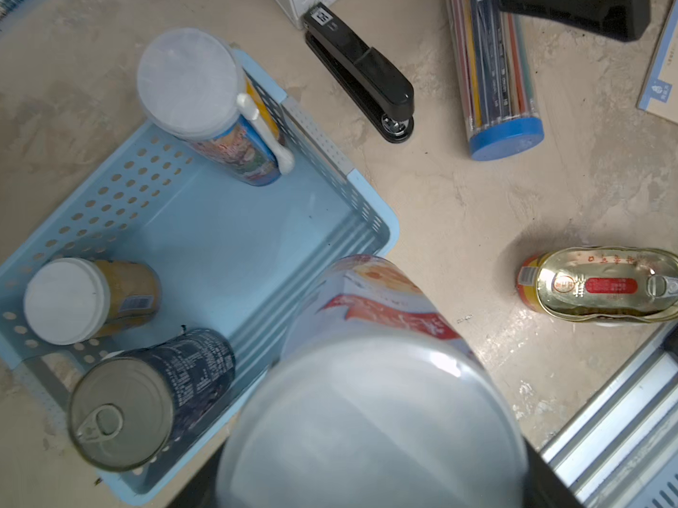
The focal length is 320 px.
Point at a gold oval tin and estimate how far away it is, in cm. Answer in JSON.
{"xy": [614, 288], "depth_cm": 29.8}
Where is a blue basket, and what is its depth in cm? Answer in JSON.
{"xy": [362, 185], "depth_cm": 25.4}
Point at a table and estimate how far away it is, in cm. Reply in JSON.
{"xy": [455, 230], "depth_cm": 33.5}
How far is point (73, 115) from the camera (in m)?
0.336
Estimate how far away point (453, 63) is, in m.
0.343
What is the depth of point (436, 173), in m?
0.337
